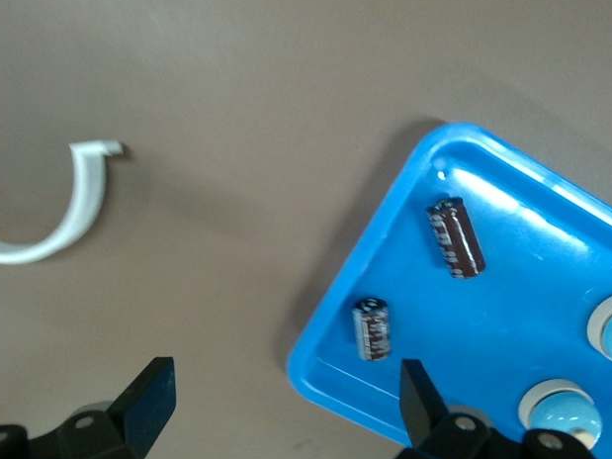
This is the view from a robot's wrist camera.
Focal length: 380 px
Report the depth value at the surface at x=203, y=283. Maybe 343 mm.
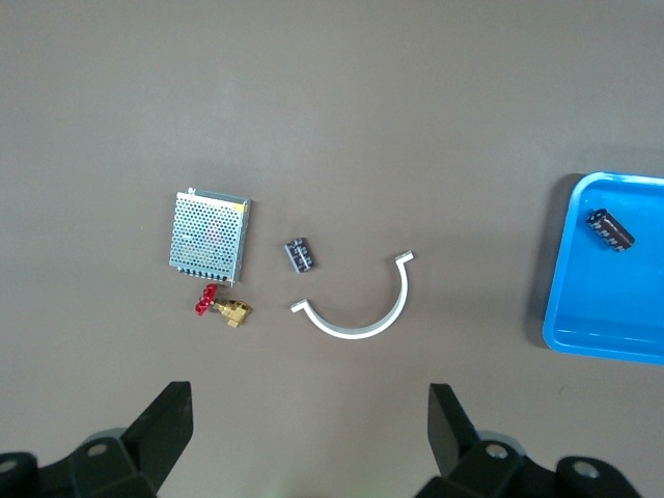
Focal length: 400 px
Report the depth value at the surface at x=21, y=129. Maybe 608 mm.
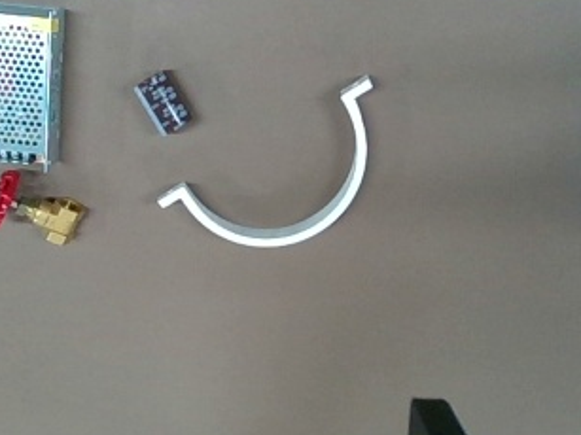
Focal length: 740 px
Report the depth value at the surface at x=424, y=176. Maybe 623 mm.
